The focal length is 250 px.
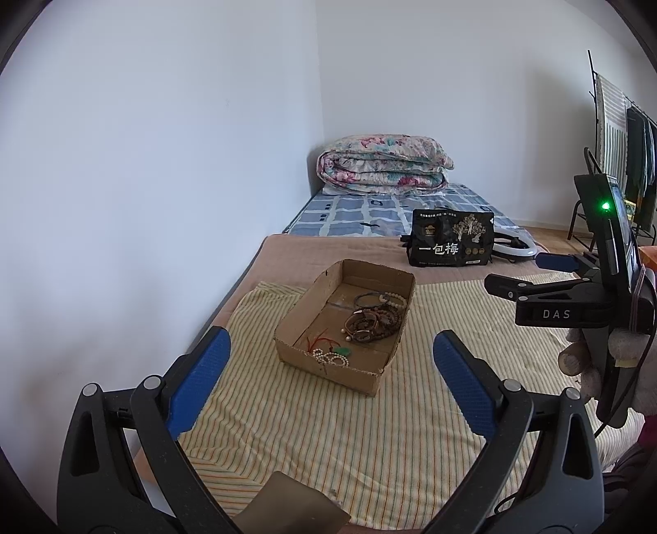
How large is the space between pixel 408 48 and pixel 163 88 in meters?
1.746

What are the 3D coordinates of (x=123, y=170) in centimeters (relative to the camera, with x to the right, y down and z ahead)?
(-28.9, -12.4, 25.0)

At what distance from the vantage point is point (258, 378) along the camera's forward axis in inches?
13.92

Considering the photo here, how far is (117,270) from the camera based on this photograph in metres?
0.259

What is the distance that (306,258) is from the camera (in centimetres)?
69.4

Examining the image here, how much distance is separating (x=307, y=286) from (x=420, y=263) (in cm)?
29.6

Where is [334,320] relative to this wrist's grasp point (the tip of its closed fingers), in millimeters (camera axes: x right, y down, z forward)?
(10, 80, 334)

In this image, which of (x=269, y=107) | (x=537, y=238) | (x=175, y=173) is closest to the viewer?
(x=175, y=173)

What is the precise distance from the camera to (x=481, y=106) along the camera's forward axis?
53.43 inches

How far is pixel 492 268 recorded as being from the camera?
1.951ft

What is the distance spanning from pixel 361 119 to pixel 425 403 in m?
1.739

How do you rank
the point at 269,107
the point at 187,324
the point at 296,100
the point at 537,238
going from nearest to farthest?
the point at 187,324 < the point at 269,107 < the point at 296,100 < the point at 537,238

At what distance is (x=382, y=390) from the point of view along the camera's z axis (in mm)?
329

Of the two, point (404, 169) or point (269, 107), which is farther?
point (404, 169)

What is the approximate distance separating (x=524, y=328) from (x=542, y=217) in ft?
6.617

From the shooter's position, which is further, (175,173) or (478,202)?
(478,202)

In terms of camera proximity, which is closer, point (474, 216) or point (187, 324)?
point (187, 324)

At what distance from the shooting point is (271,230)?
836 mm

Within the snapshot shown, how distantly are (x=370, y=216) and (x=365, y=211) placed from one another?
3.52 inches

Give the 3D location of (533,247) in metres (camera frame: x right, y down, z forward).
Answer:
(0.654, -0.037, 0.618)

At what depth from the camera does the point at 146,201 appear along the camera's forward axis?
30.9cm

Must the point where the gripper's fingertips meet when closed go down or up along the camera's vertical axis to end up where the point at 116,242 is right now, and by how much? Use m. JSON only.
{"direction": "up", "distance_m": 0.057}

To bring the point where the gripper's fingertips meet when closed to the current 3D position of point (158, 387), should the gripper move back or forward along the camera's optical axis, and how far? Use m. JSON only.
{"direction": "back", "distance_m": 0.067}

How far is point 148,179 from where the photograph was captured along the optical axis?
12.06 inches

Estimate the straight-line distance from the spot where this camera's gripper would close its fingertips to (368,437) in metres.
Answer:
0.242

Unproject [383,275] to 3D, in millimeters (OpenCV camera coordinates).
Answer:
(113, 33, 520)

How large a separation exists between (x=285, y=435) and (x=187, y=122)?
541 millimetres
